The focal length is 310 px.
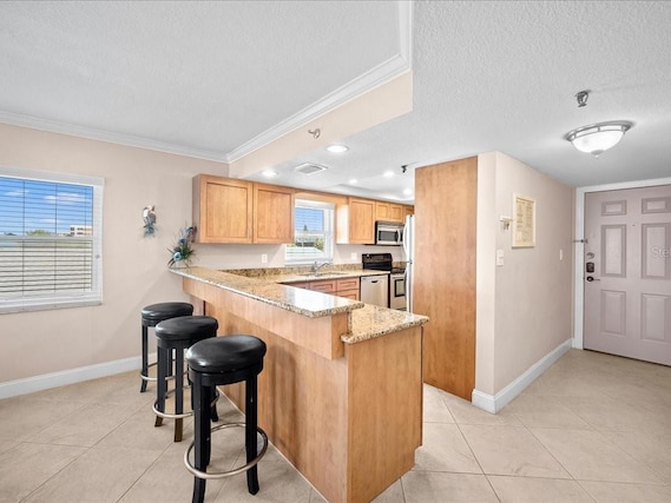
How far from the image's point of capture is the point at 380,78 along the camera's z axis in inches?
76.4

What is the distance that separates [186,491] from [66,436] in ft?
3.85

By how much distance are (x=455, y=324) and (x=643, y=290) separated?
2725 millimetres

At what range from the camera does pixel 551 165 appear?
300 centimetres

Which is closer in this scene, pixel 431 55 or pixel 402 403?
pixel 431 55

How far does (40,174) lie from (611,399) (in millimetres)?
5568

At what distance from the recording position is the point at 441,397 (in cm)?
275

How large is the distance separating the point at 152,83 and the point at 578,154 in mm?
3449

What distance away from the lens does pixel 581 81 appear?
1502 mm

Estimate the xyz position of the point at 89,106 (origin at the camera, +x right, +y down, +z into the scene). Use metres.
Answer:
(-2.06, -1.21, 2.54)

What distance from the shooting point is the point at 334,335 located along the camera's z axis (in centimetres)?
143

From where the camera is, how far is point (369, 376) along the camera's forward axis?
1.55 m

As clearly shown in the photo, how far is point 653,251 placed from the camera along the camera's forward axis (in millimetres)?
3587

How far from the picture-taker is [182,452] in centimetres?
197

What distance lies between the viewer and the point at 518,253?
283 cm

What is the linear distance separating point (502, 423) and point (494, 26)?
257cm

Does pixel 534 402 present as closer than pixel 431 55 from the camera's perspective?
No

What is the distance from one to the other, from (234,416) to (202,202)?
228 centimetres

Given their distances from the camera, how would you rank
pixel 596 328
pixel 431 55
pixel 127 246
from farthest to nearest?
pixel 596 328, pixel 127 246, pixel 431 55

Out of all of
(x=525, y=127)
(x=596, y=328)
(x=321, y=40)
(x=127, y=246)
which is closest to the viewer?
(x=321, y=40)

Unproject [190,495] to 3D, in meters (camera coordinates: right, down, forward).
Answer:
(-0.78, 1.32, 1.64)

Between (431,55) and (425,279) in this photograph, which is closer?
(431,55)

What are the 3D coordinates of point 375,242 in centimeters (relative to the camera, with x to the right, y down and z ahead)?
(72, -17, 548)
